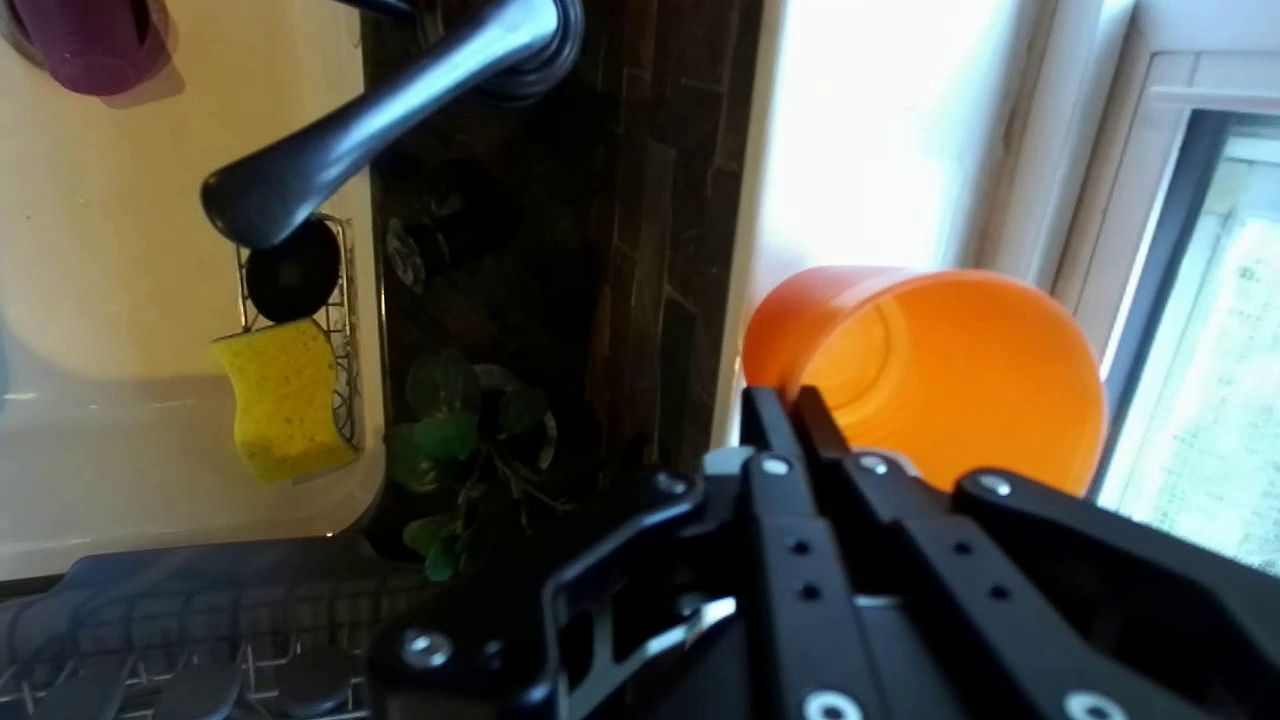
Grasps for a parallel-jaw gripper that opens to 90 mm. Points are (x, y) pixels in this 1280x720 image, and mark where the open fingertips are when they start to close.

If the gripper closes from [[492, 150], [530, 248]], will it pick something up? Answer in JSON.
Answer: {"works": false, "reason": "slips"}

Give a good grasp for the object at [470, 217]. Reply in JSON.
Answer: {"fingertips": [[435, 184], [480, 278]]}

